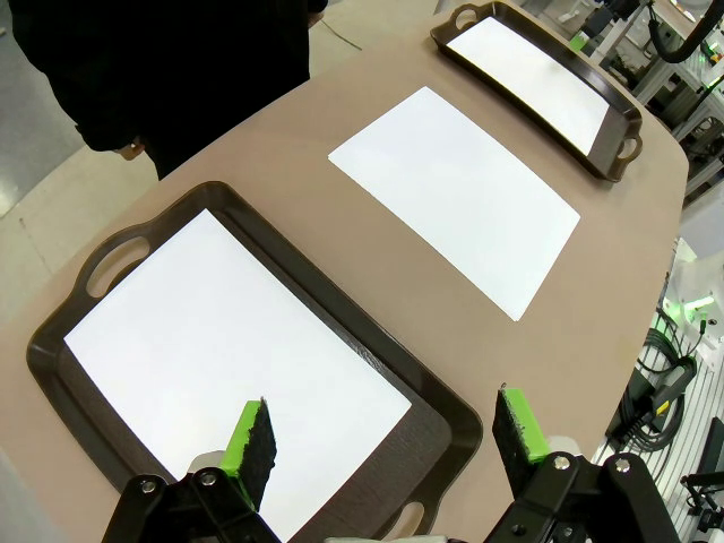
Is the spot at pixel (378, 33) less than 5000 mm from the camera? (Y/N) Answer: Y
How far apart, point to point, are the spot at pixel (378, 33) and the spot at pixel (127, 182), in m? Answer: Around 1.487 m, point to point.
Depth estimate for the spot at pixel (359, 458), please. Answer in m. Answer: Estimated at 0.358 m.
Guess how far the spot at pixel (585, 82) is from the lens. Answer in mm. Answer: I'd say 660 mm.
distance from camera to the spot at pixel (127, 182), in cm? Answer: About 135.2 cm.
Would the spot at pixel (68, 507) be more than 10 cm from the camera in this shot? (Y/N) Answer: Y
